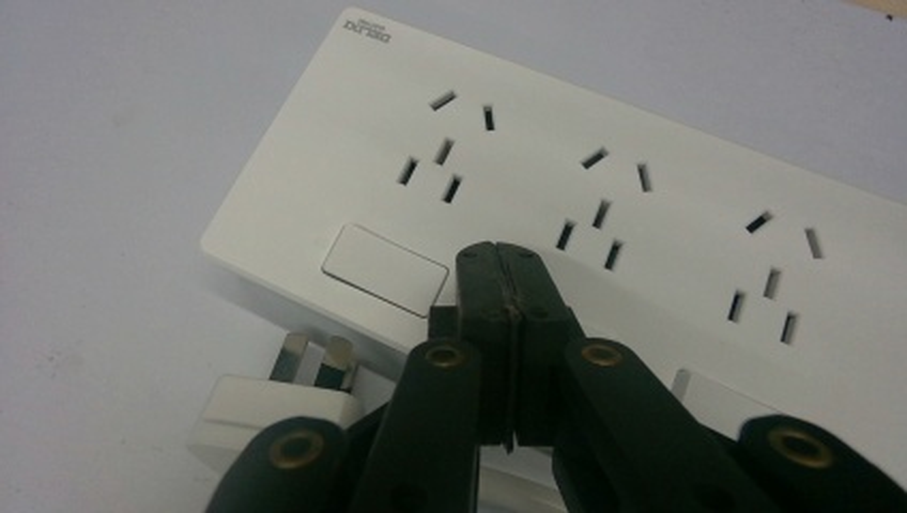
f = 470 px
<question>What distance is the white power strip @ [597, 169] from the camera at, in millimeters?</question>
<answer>About 122 mm</answer>
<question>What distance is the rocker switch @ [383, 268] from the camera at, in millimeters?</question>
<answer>About 116 mm</answer>
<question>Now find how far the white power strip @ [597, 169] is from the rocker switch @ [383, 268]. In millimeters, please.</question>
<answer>About 61 mm</answer>
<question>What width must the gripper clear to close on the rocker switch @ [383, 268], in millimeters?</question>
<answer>About 14 mm</answer>
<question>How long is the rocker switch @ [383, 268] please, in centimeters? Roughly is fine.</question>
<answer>About 3 cm</answer>
